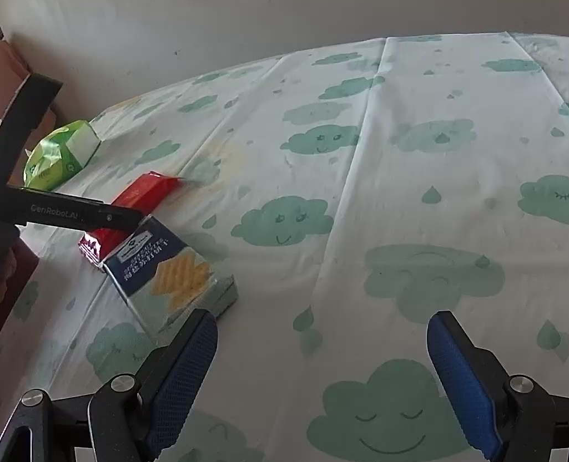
range to pixel (406, 10): 34.0 in
distant one of pixel (315, 216), pixel (527, 60): pixel (527, 60)
foreground pick, pixel (133, 397) vs pixel (38, 221): pixel (133, 397)
pixel (341, 229) z-depth: 7.6 in
depth at pixel (514, 237): 5.7 in
3D dist pixel (406, 10) to pixel (527, 60): 31.1 in
